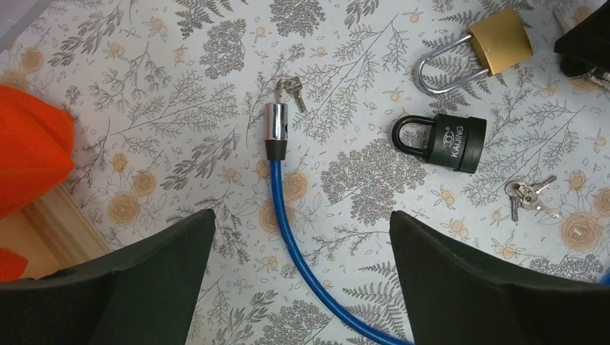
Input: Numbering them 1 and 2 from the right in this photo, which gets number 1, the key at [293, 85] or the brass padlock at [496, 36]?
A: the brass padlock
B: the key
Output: A: the brass padlock
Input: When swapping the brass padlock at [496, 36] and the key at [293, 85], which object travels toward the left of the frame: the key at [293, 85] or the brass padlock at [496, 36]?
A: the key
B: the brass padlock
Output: B: the brass padlock
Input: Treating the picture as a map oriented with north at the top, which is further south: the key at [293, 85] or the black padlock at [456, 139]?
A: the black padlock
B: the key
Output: A: the black padlock
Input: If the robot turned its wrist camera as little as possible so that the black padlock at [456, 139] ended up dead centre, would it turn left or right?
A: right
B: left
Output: A: right
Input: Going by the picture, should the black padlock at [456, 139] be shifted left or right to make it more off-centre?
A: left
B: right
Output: B: right
